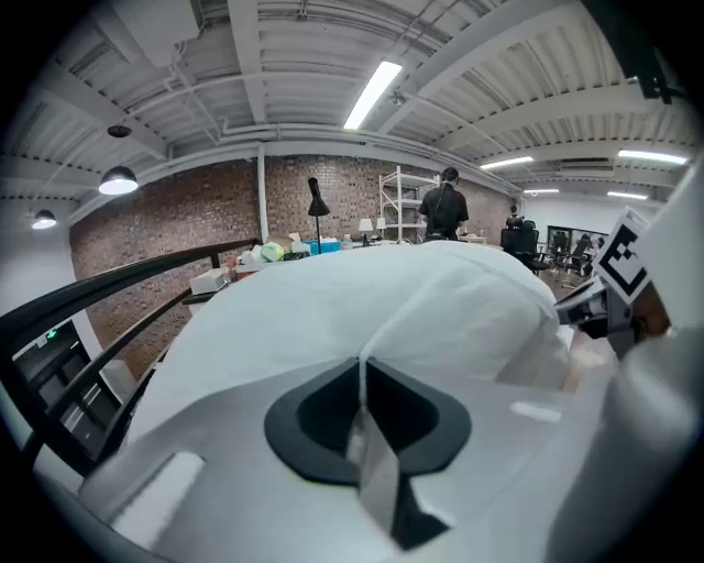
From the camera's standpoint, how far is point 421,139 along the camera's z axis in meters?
2.880

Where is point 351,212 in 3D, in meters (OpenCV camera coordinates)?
(-0.096, -1.206, 2.965)

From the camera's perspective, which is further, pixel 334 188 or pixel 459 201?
pixel 334 188

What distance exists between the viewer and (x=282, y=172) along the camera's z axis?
7.879 ft

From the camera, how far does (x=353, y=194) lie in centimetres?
289.4

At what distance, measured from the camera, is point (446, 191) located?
142.1cm

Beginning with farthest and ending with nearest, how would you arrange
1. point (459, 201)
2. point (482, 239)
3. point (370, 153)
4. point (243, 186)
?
point (482, 239) → point (370, 153) → point (243, 186) → point (459, 201)

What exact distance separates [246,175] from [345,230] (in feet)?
6.519

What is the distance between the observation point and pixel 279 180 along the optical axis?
2.427 m

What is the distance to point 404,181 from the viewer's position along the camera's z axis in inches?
110.12

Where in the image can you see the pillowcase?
[363,308]

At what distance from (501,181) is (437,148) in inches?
125.48

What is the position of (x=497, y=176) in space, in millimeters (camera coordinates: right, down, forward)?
(4052, -2920, 3484)

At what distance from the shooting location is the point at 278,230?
2.613m

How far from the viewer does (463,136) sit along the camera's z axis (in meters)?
2.302

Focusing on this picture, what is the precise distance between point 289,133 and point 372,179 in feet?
5.473

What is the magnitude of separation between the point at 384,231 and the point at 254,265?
2902mm

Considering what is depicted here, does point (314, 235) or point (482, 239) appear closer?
point (314, 235)
